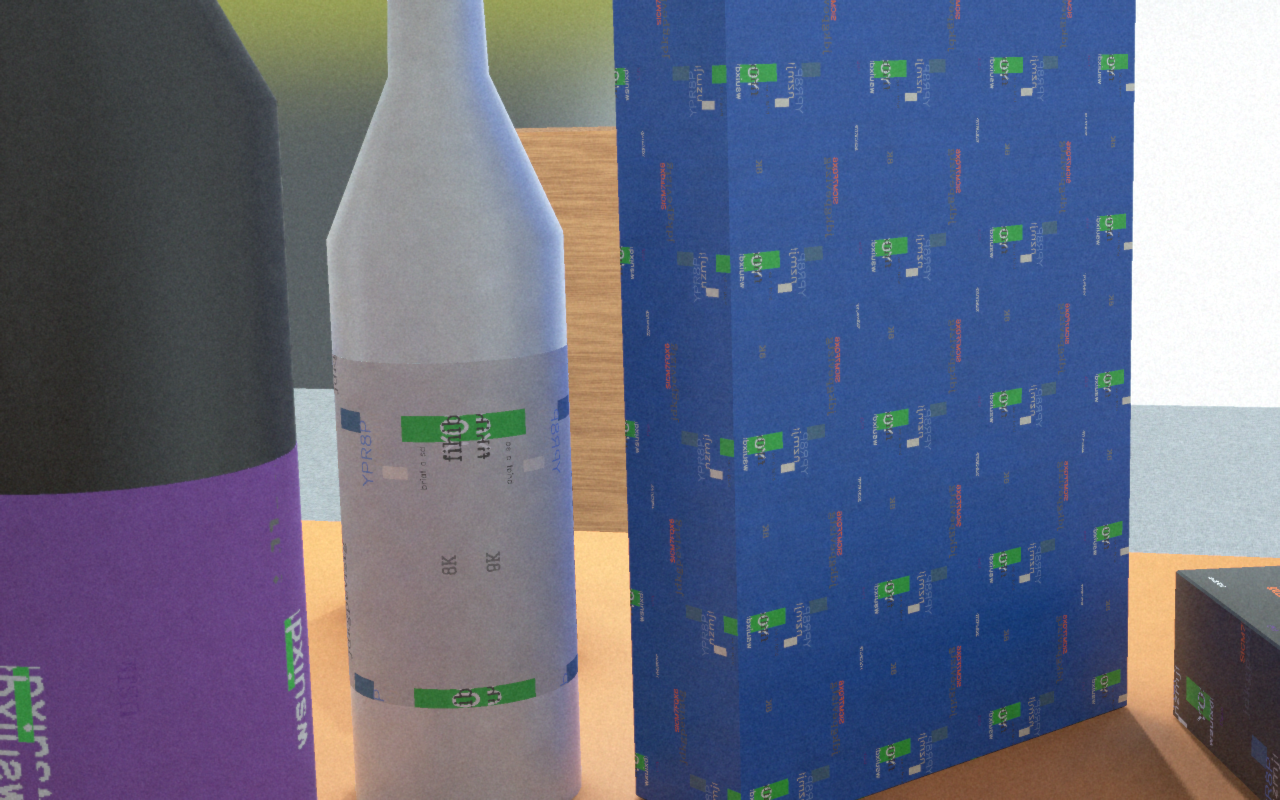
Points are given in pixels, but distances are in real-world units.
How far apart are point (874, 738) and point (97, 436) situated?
12.83 inches

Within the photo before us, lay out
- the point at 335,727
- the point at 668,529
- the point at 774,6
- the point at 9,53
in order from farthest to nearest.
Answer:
the point at 335,727, the point at 668,529, the point at 774,6, the point at 9,53

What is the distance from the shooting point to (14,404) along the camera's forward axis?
1.334ft

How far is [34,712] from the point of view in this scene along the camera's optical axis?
41.7 centimetres

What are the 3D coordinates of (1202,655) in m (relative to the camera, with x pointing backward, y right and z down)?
(-0.693, 0.194, 0.088)

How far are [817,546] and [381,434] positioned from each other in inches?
5.54

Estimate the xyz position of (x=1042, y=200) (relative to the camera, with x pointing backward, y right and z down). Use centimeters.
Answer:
(-67.8, 13.6, -6.8)

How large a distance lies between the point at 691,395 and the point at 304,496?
3.59m

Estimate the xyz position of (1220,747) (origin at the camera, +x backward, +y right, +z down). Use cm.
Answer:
(-67.8, 19.6, 11.8)

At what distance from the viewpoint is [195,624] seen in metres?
0.42

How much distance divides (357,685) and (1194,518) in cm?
326.4

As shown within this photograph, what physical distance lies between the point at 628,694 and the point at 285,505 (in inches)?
13.62

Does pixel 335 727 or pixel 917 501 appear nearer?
pixel 917 501

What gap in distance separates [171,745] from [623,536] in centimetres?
61.4

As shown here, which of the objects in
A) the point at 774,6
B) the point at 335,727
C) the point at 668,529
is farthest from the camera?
the point at 335,727

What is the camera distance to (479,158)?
0.62 m

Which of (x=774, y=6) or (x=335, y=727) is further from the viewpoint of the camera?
(x=335, y=727)

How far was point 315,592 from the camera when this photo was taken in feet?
3.07

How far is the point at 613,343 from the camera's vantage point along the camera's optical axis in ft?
7.94

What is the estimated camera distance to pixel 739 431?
602mm

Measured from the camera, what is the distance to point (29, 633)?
414 mm

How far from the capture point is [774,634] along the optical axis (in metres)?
0.62
